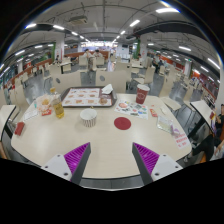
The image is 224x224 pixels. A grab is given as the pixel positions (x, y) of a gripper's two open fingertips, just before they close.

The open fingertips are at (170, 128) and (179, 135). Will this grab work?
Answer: Yes

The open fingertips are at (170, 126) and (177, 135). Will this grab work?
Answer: No

